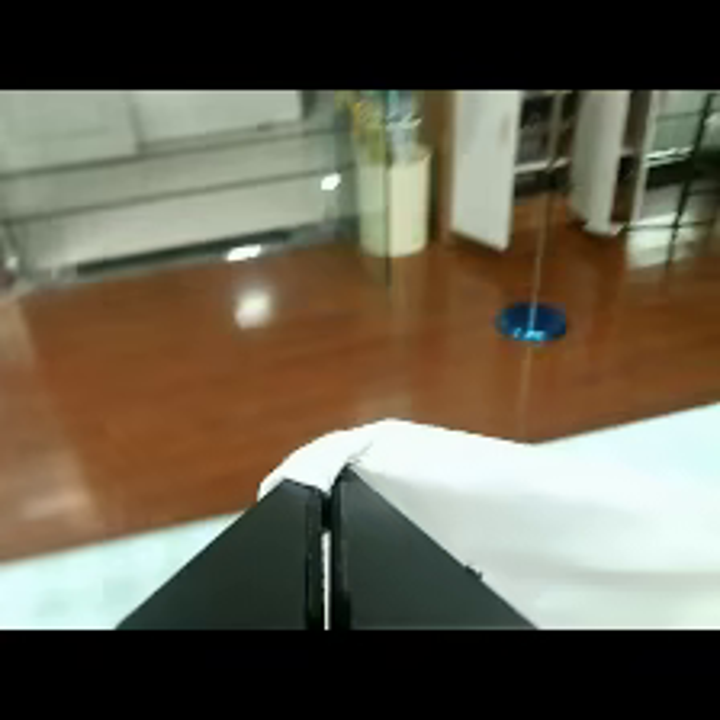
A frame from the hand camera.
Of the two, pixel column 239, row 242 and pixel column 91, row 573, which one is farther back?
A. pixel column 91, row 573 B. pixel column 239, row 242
B. pixel column 239, row 242
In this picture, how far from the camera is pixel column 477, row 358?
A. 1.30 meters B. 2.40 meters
A. 1.30 meters
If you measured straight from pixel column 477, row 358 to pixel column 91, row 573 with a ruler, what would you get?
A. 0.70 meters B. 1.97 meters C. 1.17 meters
A. 0.70 meters
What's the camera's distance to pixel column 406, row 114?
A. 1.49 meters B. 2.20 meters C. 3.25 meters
A. 1.49 meters
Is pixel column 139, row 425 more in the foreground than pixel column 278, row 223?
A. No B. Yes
B. Yes
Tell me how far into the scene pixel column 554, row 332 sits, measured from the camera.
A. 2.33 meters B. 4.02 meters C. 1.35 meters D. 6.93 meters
C. 1.35 meters
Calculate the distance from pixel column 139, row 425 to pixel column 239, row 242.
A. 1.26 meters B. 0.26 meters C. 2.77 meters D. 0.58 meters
D. 0.58 meters
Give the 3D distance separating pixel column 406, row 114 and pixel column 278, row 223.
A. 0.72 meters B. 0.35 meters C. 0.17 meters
B. 0.35 meters
